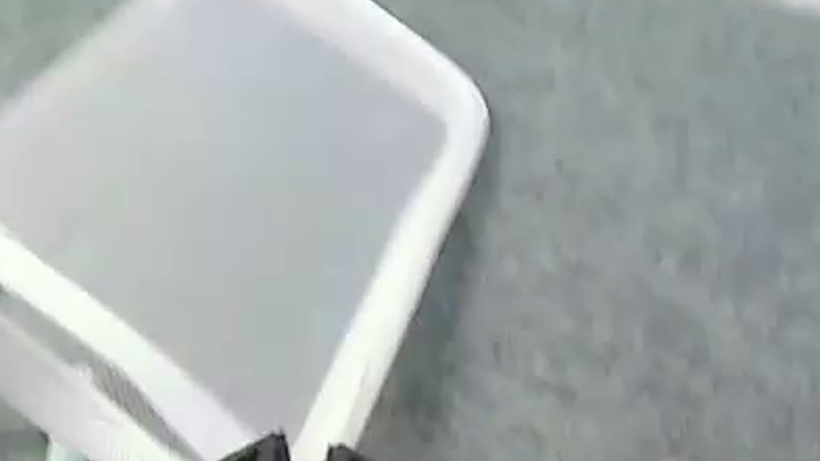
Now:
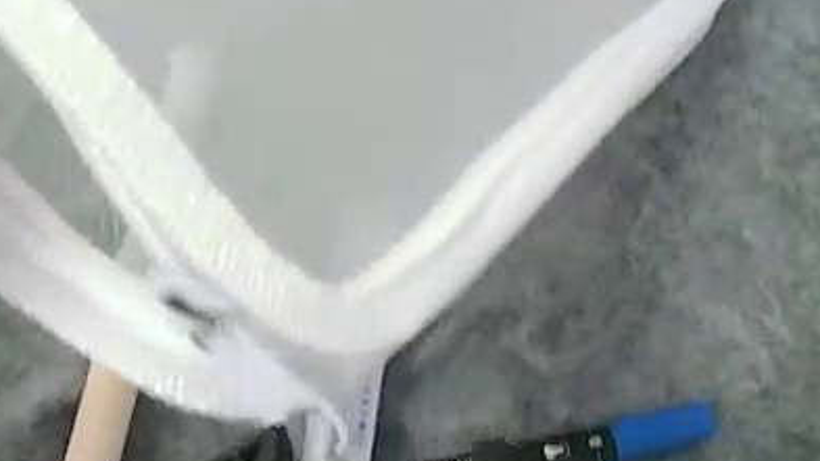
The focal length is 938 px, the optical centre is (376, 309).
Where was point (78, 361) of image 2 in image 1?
out of view
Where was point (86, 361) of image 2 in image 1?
out of view
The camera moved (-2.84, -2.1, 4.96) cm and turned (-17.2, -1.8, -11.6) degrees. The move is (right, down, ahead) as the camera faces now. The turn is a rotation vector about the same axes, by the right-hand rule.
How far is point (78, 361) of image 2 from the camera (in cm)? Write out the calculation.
Match in image 1: out of view, so can't triangulate
Estimated depth ≈ 22.5 cm
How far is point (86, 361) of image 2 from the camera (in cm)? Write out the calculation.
Match in image 1: out of view, so can't triangulate
Estimated depth ≈ 22.5 cm
